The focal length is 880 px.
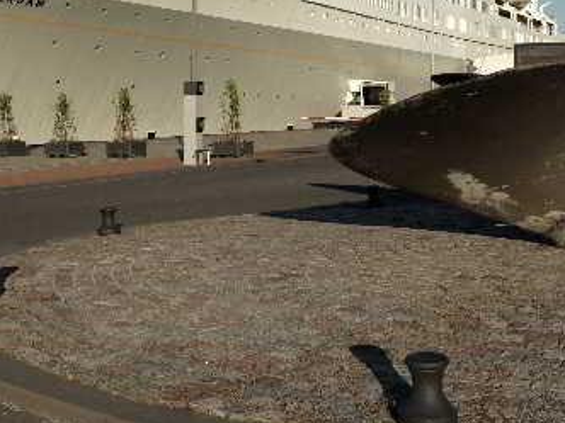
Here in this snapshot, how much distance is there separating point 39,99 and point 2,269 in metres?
23.9

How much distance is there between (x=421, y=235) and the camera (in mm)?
12440

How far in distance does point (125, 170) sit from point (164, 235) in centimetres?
1245

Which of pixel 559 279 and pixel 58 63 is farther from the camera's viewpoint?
pixel 58 63

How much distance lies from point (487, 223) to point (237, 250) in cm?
452

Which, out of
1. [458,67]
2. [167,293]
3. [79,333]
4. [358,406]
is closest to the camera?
[358,406]

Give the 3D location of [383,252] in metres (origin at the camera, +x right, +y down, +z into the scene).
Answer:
(1.24, 0.48, 11.04)

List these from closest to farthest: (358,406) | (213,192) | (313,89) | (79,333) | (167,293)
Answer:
(358,406) → (79,333) → (167,293) → (213,192) → (313,89)

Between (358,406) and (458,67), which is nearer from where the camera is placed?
(358,406)

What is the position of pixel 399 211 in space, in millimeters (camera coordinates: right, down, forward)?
(1994, -25, 15273)

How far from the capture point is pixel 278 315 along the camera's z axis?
25.4ft

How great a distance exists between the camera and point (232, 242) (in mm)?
11720

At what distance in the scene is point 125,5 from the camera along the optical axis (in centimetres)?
3162

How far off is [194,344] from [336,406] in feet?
5.66

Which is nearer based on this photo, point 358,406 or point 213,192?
point 358,406

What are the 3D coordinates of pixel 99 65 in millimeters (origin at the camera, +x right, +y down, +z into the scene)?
(-6842, -5471, 32474)

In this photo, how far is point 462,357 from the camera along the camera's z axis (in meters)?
6.51

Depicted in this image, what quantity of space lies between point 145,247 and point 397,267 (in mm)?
3298

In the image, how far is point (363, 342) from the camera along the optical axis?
6915mm

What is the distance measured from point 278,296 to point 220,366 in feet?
7.23

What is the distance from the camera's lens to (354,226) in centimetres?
1335

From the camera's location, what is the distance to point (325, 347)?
22.2ft

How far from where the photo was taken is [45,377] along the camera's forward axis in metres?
6.08
